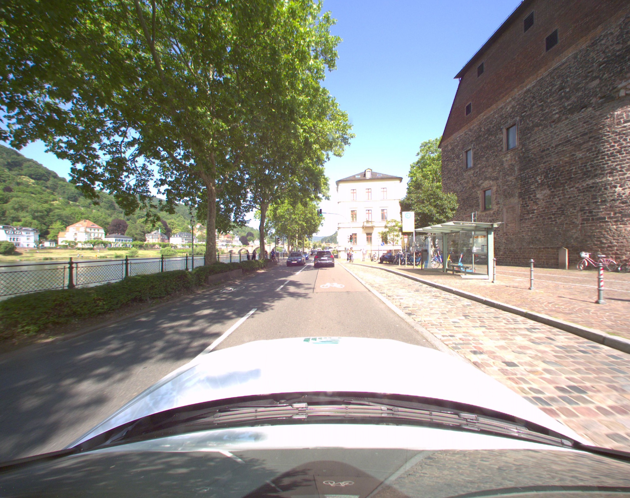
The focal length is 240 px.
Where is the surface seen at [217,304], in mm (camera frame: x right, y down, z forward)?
(-3084, 1700, 7167)

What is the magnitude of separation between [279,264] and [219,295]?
18934 millimetres

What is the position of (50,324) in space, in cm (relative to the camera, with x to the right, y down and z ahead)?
(-562, 159, 492)

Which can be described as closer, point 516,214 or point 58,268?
point 58,268

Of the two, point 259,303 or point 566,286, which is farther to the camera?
point 566,286

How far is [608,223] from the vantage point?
1358 cm

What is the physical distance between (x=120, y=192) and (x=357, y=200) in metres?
35.4

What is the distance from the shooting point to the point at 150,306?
7.33 metres

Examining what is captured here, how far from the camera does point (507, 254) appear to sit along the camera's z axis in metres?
20.0

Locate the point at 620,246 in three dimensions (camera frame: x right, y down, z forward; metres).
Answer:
(16.77, -0.05, 13.14)

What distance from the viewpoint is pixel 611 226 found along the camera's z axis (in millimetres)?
13427

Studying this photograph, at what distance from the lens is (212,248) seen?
13507 millimetres

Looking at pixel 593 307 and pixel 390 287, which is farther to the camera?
pixel 390 287

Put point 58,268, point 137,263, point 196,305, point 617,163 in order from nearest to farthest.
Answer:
point 196,305 → point 58,268 → point 137,263 → point 617,163

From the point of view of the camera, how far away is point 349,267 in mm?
18613

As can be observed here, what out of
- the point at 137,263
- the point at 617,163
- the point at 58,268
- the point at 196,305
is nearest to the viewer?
the point at 196,305

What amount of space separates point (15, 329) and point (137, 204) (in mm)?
13221

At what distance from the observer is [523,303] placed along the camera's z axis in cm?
540

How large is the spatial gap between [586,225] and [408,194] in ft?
34.7

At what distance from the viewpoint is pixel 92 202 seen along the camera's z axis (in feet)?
41.3

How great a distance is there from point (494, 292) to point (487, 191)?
20517 millimetres

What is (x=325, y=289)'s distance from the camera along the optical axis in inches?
353

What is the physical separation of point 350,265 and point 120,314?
656 inches
